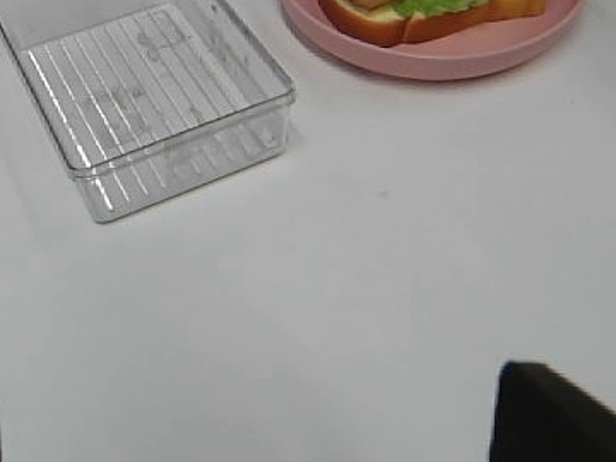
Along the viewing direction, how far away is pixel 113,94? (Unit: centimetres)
53.2 cm
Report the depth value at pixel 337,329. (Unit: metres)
0.423 m
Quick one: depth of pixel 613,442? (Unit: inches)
3.8 in
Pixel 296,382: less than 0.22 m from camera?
Nope
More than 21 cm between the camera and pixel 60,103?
Yep
